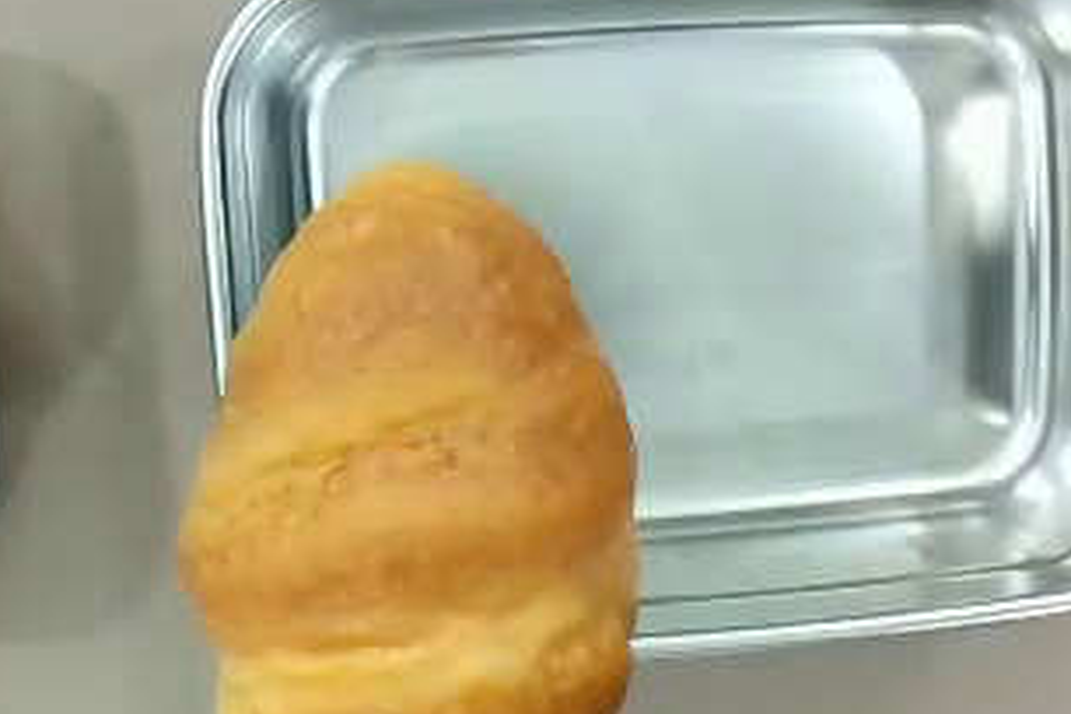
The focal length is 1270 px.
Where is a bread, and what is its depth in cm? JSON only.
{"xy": [407, 551], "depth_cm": 10.0}
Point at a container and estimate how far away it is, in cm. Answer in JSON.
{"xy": [866, 183], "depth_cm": 26.1}
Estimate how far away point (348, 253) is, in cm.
10.7
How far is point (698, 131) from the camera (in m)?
0.260
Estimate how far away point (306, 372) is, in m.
0.105
